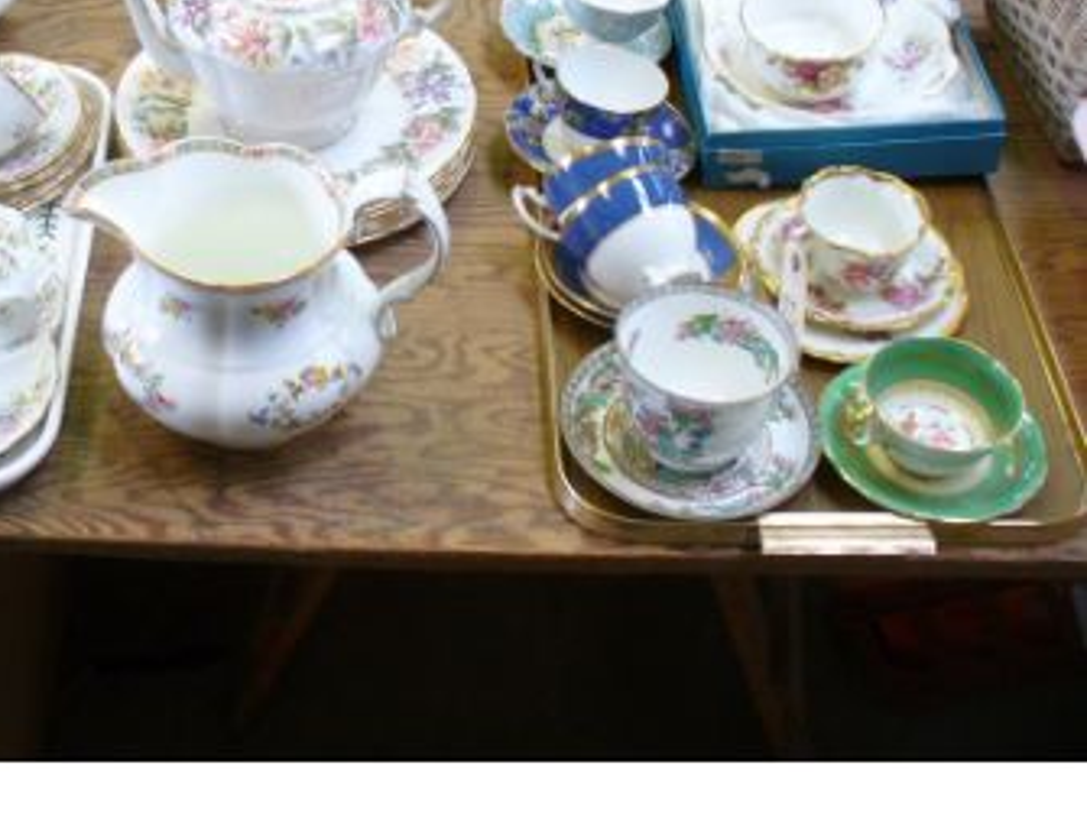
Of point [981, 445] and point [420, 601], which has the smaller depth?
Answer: point [981, 445]
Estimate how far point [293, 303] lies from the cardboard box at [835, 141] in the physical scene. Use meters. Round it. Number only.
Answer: 0.4
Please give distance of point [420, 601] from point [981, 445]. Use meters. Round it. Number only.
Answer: 0.7
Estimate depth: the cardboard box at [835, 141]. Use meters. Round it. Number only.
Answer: 1.8
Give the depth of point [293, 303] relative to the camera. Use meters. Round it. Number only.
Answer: 1.6
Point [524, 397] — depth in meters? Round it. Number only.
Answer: 1.7
